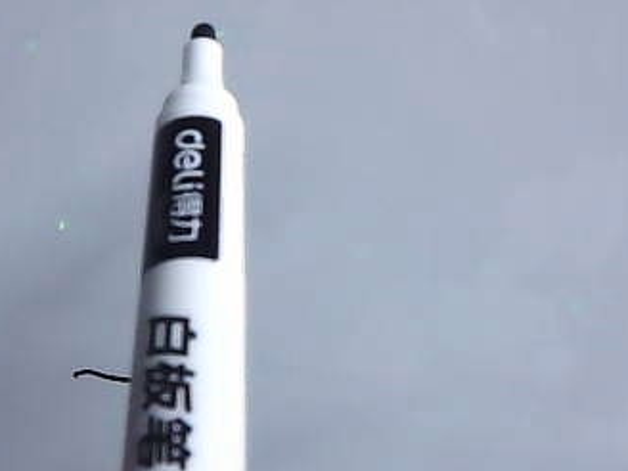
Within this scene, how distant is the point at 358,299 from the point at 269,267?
1.48 inches

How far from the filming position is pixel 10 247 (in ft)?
1.232

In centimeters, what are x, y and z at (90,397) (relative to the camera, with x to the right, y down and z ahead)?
(-10.0, 7.2, 38.4)

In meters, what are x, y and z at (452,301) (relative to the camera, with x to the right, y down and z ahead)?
(0.053, 0.025, 0.334)

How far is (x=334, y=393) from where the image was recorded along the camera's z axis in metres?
0.349

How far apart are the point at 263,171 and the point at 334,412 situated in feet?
0.332

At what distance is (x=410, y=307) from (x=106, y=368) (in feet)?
0.459

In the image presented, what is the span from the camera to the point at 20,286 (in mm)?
378

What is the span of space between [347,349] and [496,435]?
0.065m

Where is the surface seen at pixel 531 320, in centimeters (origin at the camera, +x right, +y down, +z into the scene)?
(8.0, 3.2, 32.8)

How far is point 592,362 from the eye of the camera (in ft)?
1.069

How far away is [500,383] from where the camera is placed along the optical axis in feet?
1.092

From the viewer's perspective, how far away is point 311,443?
14.08 inches

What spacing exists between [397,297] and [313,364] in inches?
1.72

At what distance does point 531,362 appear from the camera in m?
0.329

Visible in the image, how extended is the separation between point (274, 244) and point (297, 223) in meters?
0.012

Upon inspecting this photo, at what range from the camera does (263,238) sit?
343mm

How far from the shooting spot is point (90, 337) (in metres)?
0.377
